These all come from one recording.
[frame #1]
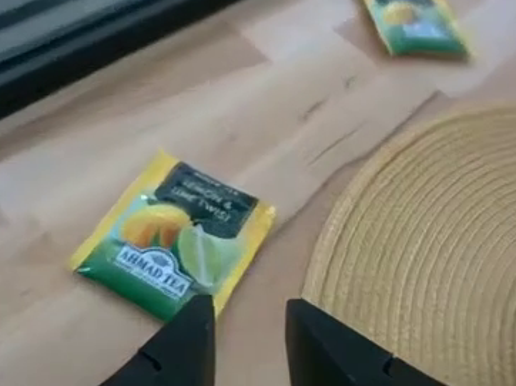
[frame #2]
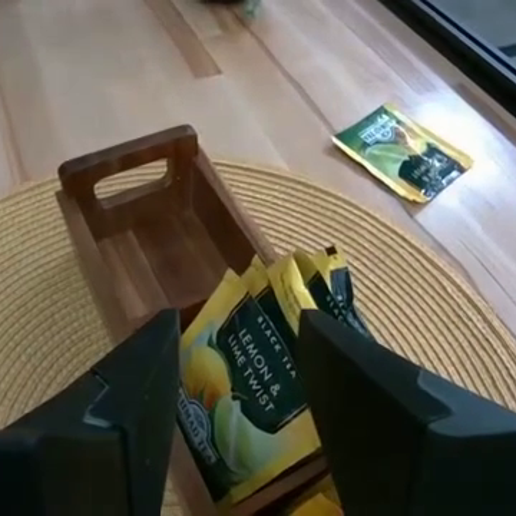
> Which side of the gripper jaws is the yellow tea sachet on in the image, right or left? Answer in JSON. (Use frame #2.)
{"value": "right"}
